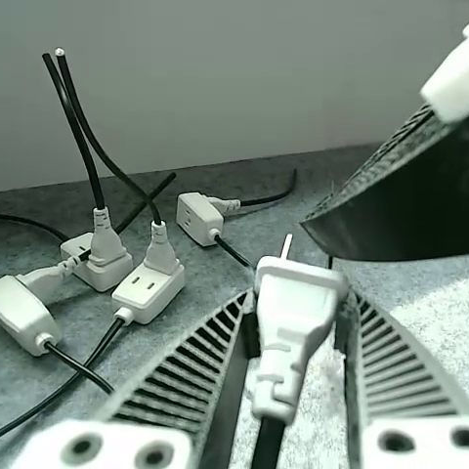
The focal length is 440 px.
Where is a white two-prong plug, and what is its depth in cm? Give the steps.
Position in the image: (290, 327)
Edge pixels: (263, 416), (306, 265)
Apparent span = √((306 − 263)² + (416 − 265)²) = 157 px
Physical span ≈ 4.2 cm
Distance = focal length × physical span ÷ apparent span = 440 × 4.2 ÷ 157 = 11.8 cm
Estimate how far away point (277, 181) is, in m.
0.533
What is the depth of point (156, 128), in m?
0.444
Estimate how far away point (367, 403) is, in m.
0.084
